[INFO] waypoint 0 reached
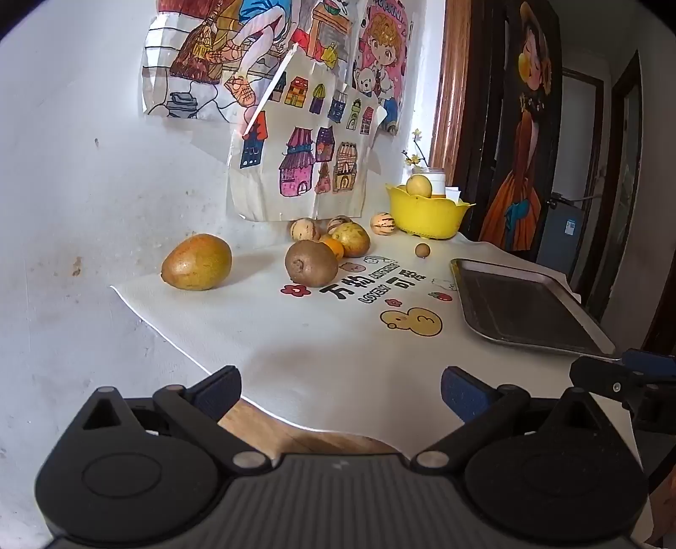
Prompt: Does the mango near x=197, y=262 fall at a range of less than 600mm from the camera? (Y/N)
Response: Y

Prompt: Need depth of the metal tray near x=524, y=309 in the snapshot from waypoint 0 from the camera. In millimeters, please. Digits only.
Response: 369

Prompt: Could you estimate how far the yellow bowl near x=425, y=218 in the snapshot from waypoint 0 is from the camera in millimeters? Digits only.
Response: 643

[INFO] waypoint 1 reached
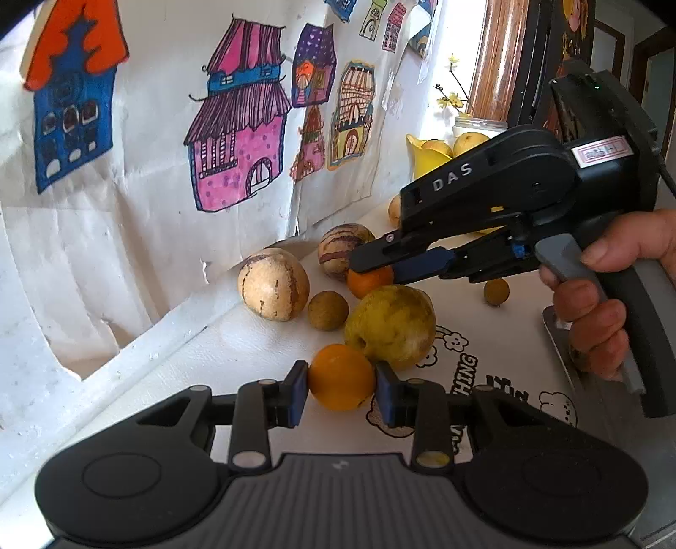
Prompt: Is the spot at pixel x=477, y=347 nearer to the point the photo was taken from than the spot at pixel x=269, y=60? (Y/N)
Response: N

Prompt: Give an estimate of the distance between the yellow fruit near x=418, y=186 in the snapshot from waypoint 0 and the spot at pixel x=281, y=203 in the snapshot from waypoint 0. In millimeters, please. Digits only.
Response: 307

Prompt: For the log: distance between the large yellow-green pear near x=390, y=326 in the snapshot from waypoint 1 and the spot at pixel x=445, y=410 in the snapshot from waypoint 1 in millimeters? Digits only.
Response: 81

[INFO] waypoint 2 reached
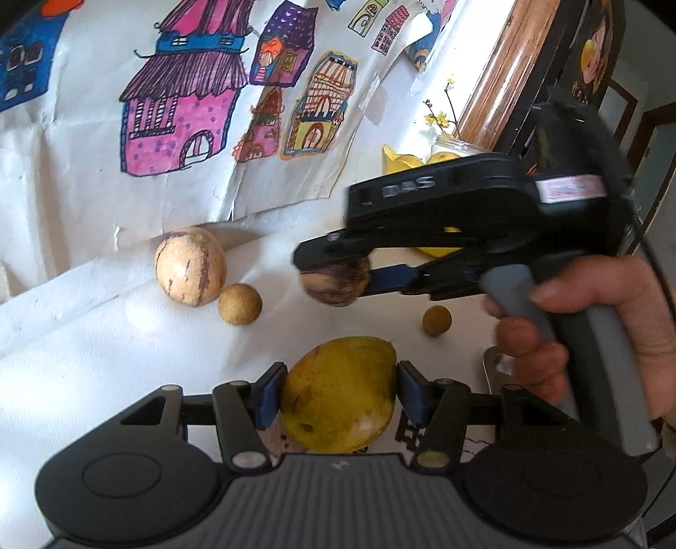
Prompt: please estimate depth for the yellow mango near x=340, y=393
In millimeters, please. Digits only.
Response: 115

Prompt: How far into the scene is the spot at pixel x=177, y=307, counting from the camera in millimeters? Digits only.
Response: 175

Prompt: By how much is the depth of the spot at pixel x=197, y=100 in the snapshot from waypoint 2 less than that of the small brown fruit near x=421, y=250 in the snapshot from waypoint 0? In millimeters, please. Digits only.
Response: 396

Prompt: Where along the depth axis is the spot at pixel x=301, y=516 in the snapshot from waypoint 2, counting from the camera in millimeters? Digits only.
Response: 43

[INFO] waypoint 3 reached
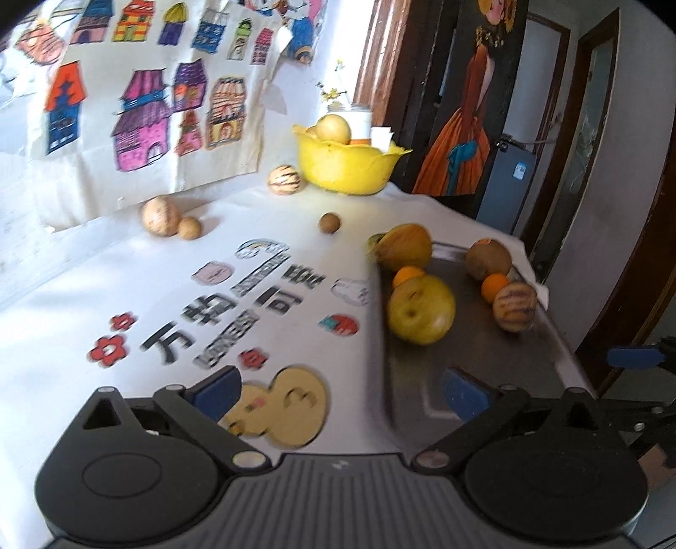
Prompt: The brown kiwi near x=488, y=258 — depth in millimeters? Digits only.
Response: 322

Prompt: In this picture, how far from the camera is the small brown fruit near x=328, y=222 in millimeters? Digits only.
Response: 378

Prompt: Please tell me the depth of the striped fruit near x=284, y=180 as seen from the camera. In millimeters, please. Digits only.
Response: 455

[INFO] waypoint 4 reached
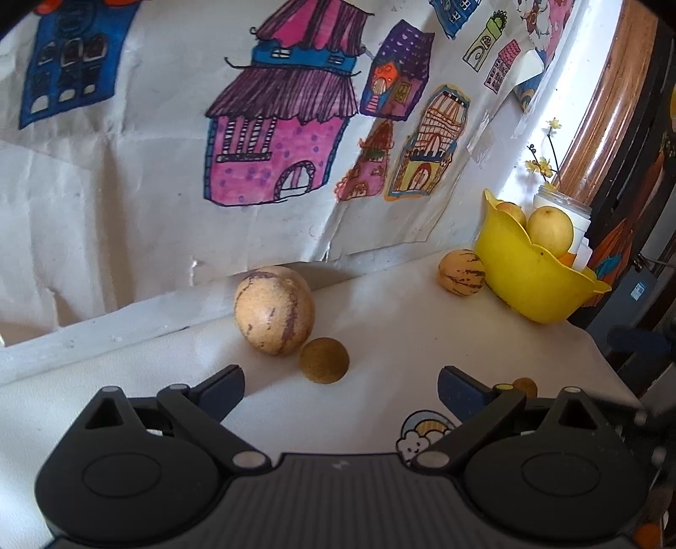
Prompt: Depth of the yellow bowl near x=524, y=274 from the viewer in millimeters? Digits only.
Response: 306

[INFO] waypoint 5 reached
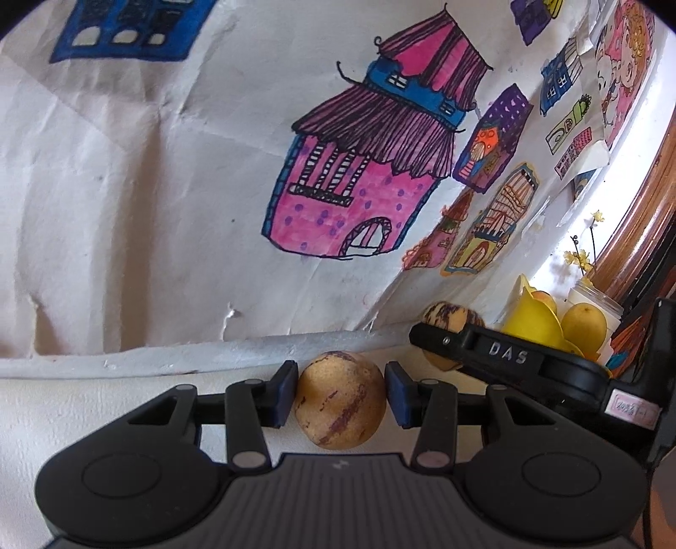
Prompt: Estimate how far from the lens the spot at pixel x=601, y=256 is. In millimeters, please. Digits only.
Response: 364

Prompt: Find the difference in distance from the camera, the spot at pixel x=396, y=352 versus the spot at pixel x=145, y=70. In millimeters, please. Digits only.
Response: 197

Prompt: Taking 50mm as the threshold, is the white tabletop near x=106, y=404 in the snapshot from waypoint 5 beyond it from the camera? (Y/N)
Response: Y

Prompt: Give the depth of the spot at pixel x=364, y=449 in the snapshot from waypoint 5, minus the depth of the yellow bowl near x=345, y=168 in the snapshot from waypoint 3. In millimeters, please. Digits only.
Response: -315

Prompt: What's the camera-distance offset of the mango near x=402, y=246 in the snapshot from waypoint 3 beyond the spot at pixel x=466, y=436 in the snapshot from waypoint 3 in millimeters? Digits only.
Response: 238

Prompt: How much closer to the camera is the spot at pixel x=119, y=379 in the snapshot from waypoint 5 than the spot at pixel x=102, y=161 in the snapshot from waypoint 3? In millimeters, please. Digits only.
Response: 111

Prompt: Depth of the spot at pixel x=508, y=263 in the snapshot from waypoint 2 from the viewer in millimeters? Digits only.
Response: 142

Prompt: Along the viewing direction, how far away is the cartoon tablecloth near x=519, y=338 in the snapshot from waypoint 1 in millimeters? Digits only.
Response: 242

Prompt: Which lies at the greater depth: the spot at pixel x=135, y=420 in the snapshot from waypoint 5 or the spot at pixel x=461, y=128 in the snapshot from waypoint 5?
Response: spot at pixel x=461, y=128 in the snapshot from waypoint 5

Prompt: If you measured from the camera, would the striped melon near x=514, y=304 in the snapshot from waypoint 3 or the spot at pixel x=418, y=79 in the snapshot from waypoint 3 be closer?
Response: striped melon near x=514, y=304 in the snapshot from waypoint 3

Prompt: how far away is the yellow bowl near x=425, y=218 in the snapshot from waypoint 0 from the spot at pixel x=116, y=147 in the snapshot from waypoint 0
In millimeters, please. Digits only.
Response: 578

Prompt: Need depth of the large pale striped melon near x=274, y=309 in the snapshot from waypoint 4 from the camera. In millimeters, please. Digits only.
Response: 158

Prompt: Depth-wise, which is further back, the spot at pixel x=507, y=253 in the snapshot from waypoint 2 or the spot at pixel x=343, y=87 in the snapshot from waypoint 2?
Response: spot at pixel x=343, y=87 in the snapshot from waypoint 2

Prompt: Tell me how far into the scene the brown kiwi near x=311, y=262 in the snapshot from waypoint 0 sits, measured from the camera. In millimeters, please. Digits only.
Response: 313

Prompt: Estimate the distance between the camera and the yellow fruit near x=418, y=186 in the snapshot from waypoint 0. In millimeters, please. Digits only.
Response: 606

